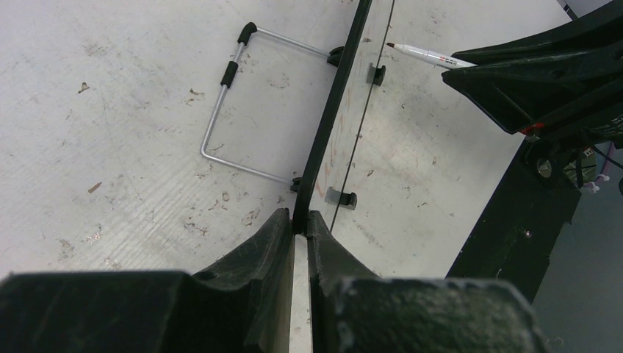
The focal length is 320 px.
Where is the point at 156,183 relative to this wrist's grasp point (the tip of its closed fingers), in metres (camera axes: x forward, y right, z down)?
(0.143, -0.137, -0.014)

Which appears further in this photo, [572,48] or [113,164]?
[113,164]

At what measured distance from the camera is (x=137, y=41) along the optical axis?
0.306m

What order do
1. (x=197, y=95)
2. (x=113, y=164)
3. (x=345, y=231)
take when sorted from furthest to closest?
(x=345, y=231)
(x=197, y=95)
(x=113, y=164)

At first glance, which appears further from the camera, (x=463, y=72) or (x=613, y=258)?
(x=613, y=258)

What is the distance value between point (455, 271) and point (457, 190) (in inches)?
4.02

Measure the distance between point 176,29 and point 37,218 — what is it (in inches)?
8.43

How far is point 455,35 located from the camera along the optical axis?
17.89 inches

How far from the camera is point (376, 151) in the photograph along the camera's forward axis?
14.92 inches

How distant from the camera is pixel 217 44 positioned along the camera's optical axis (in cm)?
33.2

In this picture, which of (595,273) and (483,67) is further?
(595,273)

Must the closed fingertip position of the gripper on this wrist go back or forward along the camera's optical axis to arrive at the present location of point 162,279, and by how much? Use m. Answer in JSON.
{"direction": "back", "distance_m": 0.115}

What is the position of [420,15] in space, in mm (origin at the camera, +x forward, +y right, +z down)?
(437, 154, -228)

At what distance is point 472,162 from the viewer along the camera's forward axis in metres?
0.427

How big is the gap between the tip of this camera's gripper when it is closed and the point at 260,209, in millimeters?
178

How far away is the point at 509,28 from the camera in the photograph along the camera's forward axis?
19.59 inches

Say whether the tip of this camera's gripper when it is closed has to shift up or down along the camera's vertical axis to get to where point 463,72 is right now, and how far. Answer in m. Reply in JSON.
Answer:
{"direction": "up", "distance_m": 0.107}

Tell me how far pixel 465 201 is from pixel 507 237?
0.082 m

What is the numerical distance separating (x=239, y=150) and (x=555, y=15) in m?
0.603

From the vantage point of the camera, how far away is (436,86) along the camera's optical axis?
426 mm

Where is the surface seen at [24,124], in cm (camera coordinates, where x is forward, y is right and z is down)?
(26.5, -24.1, -4.7)

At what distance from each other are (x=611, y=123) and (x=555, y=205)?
27.7 cm

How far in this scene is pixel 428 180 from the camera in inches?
15.67

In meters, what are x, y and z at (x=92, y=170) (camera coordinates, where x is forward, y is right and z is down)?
(0.277, -0.191, -0.009)

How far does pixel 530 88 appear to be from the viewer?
0.805ft

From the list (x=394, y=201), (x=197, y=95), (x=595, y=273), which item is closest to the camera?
(x=197, y=95)

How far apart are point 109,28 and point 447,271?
44.9 cm
